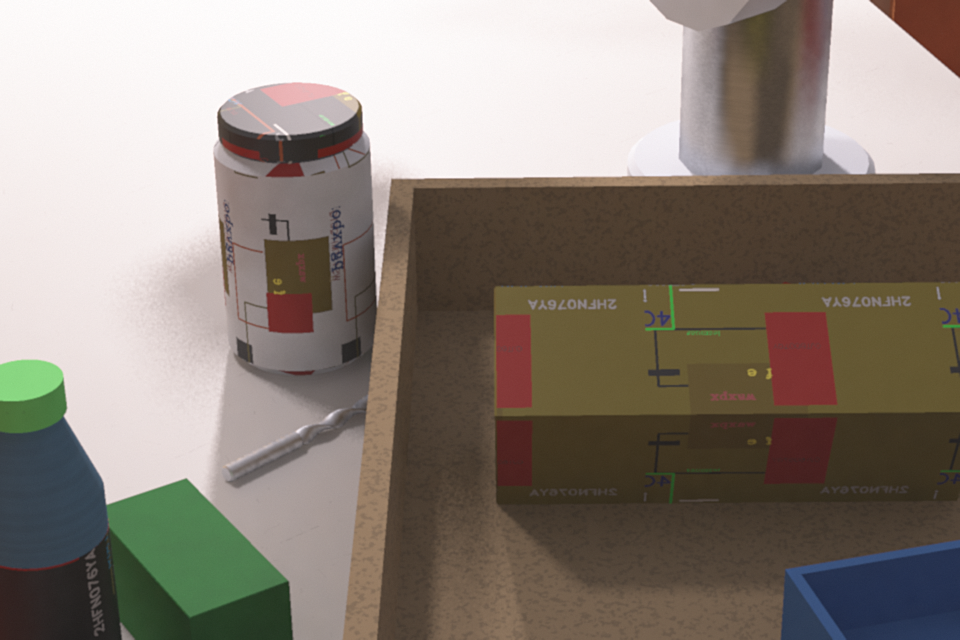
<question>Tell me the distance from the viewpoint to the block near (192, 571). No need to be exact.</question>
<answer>About 84 centimetres</answer>
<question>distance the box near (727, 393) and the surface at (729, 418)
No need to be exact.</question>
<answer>About 1 centimetre</answer>
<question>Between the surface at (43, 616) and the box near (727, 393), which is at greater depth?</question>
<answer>The box near (727, 393)</answer>
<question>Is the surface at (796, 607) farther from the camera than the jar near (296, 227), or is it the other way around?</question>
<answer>The jar near (296, 227)</answer>
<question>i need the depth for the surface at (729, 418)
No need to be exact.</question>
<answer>About 90 centimetres</answer>
